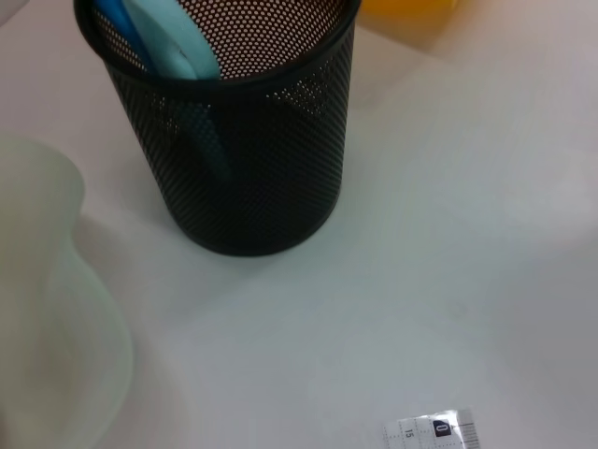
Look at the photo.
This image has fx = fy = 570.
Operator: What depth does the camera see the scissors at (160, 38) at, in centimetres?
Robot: Close to 15.0 cm.
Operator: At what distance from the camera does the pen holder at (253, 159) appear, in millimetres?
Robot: Estimated at 182 mm.
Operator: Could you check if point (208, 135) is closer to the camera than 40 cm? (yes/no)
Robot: Yes
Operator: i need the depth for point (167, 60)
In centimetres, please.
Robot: It's about 15.5 cm away.
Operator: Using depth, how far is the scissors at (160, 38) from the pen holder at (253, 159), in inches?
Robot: It's about 1.9 in.
